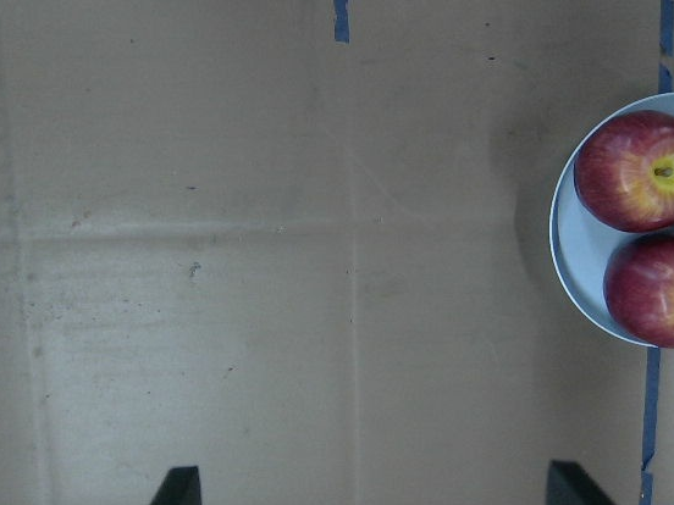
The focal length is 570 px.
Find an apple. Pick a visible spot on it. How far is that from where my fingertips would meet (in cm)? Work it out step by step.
Where the fingertips would meet: at (370, 477), depth: about 16.0 cm
Apple: at (641, 168), depth: about 34.9 cm
Ahead = object depth - fingertip depth = 34.9 - 16.0 = 18.9 cm
Right of the fingertips: about 18.1 cm
Down from the fingertips: about -12.2 cm
Distance = sqrt(ahead^2 + right^2 + down^2) = sqrt(18.9^2 + 18.1^2 + (-12.2)^2) = 28.9 cm
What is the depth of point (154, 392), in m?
0.439
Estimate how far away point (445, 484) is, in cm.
44.6
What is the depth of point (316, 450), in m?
0.444
